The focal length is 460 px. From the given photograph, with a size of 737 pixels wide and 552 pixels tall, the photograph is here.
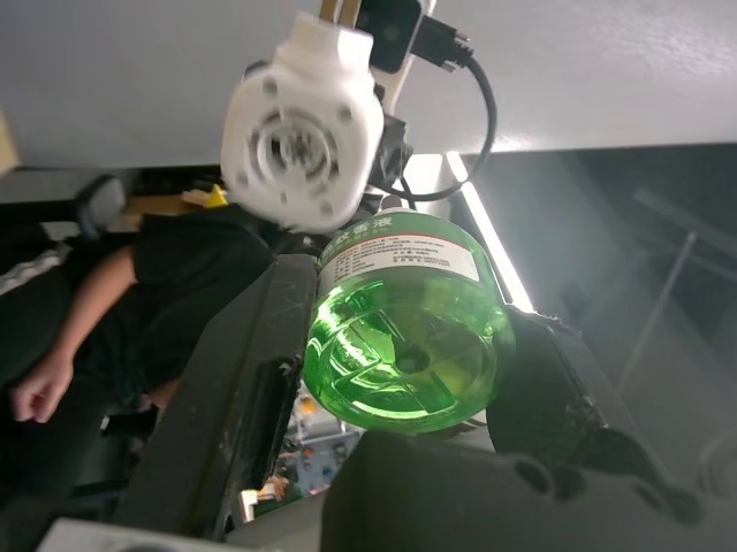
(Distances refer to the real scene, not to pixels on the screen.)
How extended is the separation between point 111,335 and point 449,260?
1.009m

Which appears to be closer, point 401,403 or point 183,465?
point 183,465

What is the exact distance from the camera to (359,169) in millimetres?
154

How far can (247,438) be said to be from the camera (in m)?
0.068

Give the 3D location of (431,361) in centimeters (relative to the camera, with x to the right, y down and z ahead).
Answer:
(1.2, 1.7, 9.1)

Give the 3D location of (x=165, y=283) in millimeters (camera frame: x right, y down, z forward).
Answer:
(-420, 17, 930)

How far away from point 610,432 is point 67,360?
3.382ft

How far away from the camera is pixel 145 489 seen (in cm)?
6.1

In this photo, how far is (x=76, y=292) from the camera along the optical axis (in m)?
0.890

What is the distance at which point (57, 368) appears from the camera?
86.2cm

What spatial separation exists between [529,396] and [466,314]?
0.019 meters

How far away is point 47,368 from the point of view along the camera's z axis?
2.813ft

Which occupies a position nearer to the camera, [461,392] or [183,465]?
[183,465]

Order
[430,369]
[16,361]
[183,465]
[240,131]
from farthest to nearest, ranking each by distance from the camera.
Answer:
[16,361] > [240,131] > [430,369] > [183,465]

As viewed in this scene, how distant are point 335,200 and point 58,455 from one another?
982 mm

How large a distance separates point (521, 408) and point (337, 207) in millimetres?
100

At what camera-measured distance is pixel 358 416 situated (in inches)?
3.94

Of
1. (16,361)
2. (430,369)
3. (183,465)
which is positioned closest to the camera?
(183,465)

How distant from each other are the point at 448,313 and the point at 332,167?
88 mm

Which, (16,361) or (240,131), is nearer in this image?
(240,131)

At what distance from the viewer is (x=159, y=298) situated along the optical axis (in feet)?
3.058

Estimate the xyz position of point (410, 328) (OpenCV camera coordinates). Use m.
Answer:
(0.008, 0.010, 0.086)

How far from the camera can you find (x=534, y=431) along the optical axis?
0.077 meters
